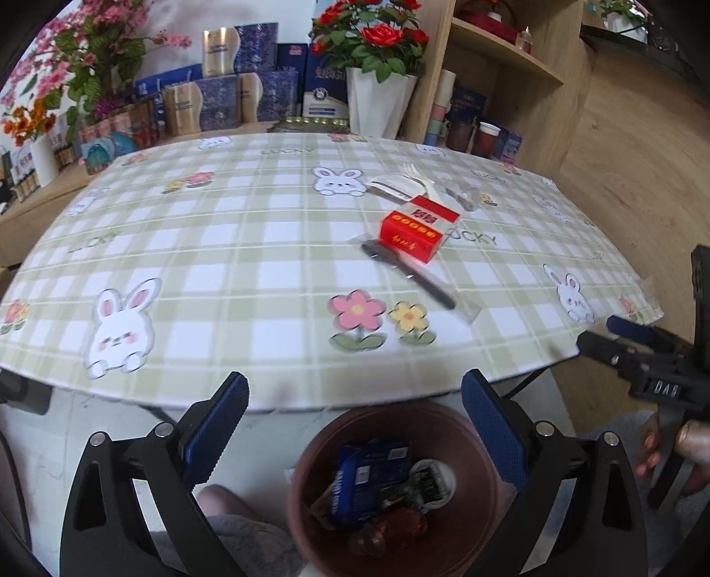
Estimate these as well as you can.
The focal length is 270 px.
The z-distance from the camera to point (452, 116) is 77.0 centimetres.
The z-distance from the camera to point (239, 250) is 23.4 centimetres.
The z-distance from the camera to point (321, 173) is 36.3 centimetres.
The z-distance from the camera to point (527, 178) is 58.4 centimetres.
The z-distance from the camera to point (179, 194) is 29.5 centimetres.
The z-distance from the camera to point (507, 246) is 30.9 centimetres.
